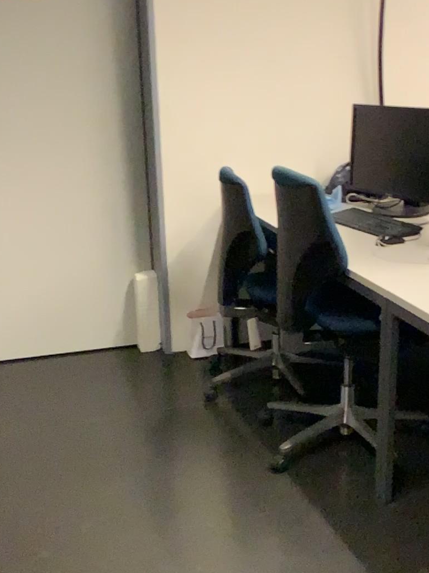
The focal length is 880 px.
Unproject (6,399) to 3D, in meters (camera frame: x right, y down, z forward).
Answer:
(-0.88, 0.48, 3.75)

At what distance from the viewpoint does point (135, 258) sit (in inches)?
167

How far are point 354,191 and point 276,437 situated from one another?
3.85 feet

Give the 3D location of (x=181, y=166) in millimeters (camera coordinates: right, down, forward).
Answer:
(-149, -535, 4032)

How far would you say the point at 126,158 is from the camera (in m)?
4.14

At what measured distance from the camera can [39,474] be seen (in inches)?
122

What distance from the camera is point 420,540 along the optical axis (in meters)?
2.60

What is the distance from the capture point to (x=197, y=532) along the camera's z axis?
2.72 metres

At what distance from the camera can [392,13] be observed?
4.13 m

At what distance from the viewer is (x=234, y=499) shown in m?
2.91

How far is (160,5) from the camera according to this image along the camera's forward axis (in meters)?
3.82

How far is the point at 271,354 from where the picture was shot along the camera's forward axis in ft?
10.3

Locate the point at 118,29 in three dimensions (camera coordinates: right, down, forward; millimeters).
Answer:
(-415, -1115, 3978)
